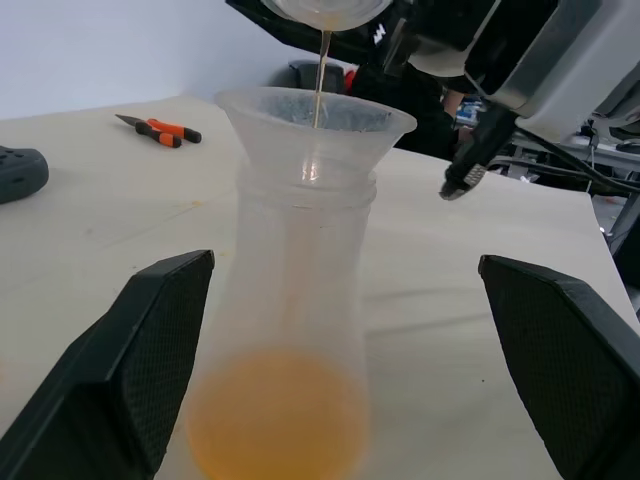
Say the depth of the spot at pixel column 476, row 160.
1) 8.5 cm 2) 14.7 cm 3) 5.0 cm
2)
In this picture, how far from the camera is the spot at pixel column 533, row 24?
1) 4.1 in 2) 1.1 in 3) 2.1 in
1)
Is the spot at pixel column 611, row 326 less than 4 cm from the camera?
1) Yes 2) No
2)
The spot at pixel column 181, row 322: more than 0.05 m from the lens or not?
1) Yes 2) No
1)
